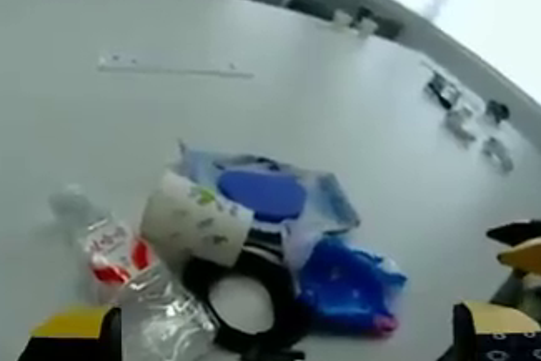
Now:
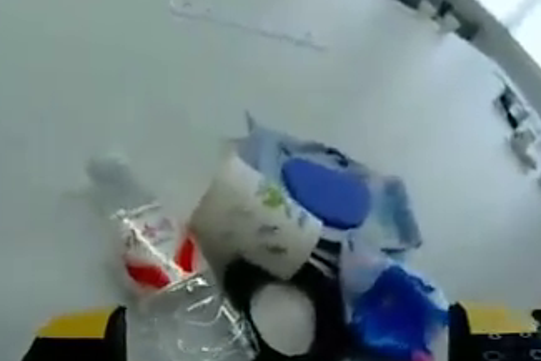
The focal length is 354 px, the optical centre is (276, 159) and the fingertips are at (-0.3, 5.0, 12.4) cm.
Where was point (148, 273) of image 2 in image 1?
[110, 273]
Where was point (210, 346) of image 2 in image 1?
[179, 335]
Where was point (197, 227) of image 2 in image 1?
[147, 233]
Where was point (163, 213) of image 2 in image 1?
[117, 223]
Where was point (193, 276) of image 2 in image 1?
[148, 271]
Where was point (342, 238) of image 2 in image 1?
[280, 228]
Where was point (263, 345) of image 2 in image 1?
[225, 327]
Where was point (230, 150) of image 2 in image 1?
[165, 168]
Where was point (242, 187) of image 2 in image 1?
[176, 192]
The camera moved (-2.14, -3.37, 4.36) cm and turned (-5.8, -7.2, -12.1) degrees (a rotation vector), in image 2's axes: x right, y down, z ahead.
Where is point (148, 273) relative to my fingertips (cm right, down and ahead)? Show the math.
In image 1: (110, 273)
Lens distortion: large, but it has little effect on this depth
Corrected for the turn = (110, 273) rotated by (5.8, 7.2, 12.1) degrees = (149, 200)
Parallax in y = 200 - 273 = -73 px
Pixels from centre = 200 - 159 = 41 px
Depth = (focal length · move down - pixels from centre · move ahead) / parallax = (354 · (-3.37) - 41 · 4.36) / (-73) = (-1192.98 - 178.76) / (-73) = -1371.74 / (-73) = 18.8 cm
Right of the camera ≈ -7.4 cm
Down from the camera ≈ 6.6 cm
Offset = (right, down, depth) - fingertips = (-7.4, 6.6, 18.8) - (-0.3, 5.0, 12.4) = (-7.1, 1.6, 6.4) cm
Would closing now pinch that exact spot? no
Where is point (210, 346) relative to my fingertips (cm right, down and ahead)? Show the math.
In image 1: (179, 335)
Lens distortion: large, but it has little effect on this depth
Corrected for the turn = (179, 335) rotated by (5.8, 7.2, 12.1) degrees = (200, 270)
Parallax in y = 270 - 346 = -76 px
Pixels from centre = 270 - 159 = 111 px
Depth = (focal length · move down - pixels from centre · move ahead) / parallax = (354 · (-3.37) - 111 · 4.36) / (-76) = (-1192.98 - 483.96) / (-76) = -1676.94 / (-76) = 22.1 cm
Right of the camera ≈ -4.6 cm
Down from the camera ≈ 13.2 cm
Offset = (right, down, depth) - fingertips = (-4.6, 13.2, 22.1) - (-0.3, 5.0, 12.4) = (-4.3, 8.2, 9.7) cm
Would closing now pinch that exact spot? no
